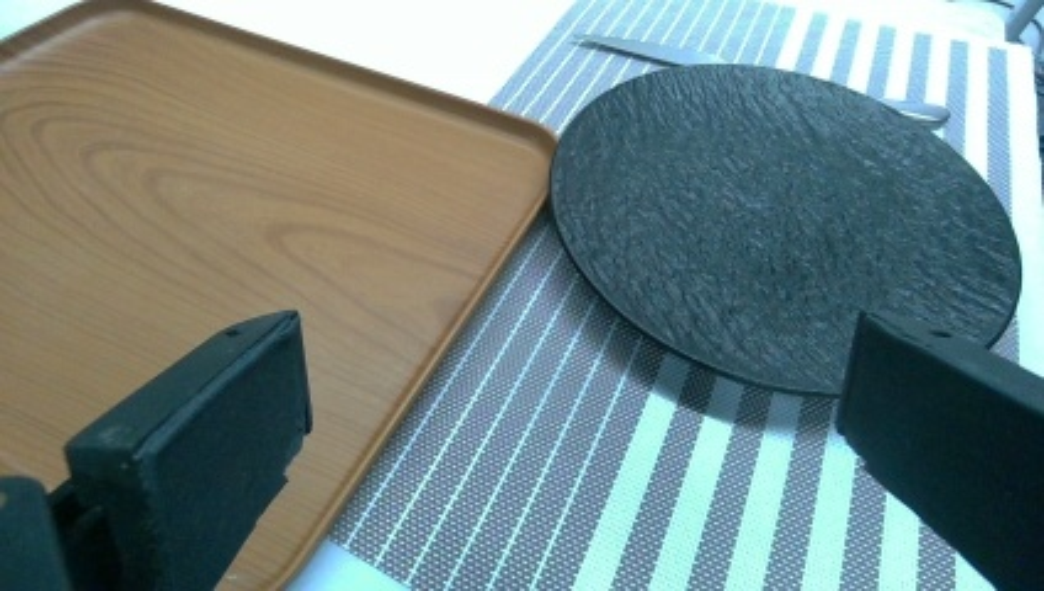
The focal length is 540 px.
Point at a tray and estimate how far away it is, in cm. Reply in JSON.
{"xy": [222, 195], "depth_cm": 27.9}
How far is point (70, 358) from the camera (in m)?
0.23
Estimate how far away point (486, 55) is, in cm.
35.9
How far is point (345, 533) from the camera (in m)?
0.19
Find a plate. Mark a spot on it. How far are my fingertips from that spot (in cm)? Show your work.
Where the fingertips would meet: pixel (563, 326), depth: about 11.2 cm
Plate: pixel (786, 210), depth: about 26.2 cm
Forward = object depth - fingertip depth = 26.2 - 11.2 = 15.0 cm
Right of the fingertips: about 12.2 cm
Down from the fingertips: about -4.8 cm
Straight-line distance = sqrt(forward^2 + right^2 + down^2) = sqrt(15.0^2 + 12.2^2 + (-4.8)^2) = 19.9 cm
